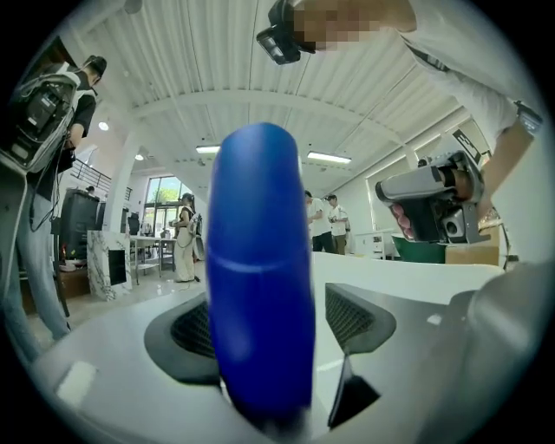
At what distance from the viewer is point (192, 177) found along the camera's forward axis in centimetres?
386.4

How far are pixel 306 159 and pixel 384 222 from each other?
299.1cm

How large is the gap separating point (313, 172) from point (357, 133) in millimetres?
1878

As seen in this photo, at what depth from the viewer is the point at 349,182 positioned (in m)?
4.465

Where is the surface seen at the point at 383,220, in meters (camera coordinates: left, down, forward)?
(-3.178, -0.010, 3.300)

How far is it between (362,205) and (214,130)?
15.578 feet

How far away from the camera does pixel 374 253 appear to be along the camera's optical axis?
9.798 feet

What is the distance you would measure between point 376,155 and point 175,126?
4881 millimetres

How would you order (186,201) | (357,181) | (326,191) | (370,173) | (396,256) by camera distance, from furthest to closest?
(326,191), (357,181), (370,173), (396,256), (186,201)

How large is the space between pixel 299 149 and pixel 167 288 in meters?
3.886

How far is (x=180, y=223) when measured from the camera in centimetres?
198.8

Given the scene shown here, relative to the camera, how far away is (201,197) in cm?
509.0

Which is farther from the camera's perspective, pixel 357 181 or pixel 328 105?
pixel 357 181

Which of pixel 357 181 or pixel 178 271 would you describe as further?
pixel 357 181

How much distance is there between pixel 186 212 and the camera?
2.053m

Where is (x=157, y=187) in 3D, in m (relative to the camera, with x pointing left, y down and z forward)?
(6.568, -1.821, 5.525)

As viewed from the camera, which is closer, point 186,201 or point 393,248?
point 186,201

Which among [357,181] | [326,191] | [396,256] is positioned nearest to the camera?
[396,256]

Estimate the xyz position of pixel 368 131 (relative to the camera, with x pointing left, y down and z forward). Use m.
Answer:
(-1.996, -1.969, 2.184)

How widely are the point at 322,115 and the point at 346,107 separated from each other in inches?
18.57

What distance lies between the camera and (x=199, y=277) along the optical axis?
2305 mm

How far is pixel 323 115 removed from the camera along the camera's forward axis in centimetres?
195.8

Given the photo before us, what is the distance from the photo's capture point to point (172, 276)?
2141mm
